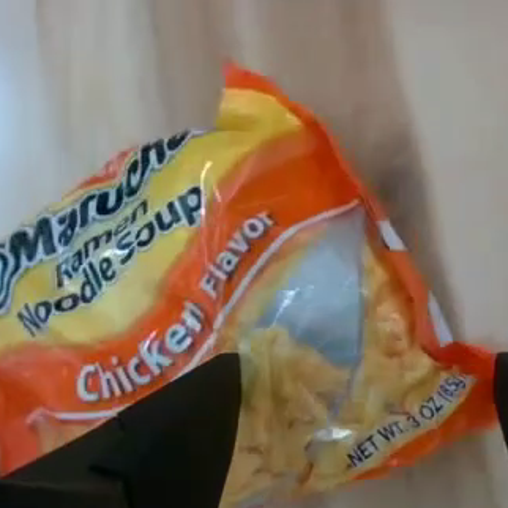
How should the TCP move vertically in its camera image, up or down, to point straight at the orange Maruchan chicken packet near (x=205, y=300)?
Up

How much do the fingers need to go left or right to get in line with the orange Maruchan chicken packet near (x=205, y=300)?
Left by 3.7 centimetres

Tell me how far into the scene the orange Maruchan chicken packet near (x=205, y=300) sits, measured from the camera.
Approx. 12.2 centimetres

